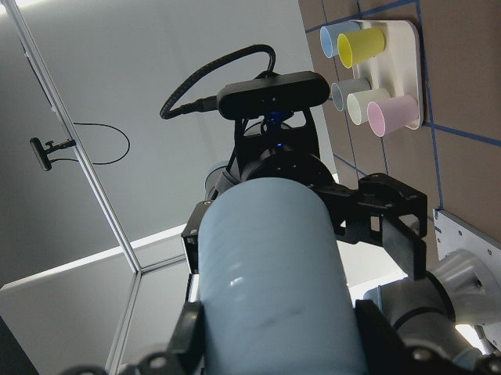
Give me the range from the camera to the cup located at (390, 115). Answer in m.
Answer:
Close to 0.737 meters.
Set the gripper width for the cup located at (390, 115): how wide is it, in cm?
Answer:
Just about 6.5 centimeters.
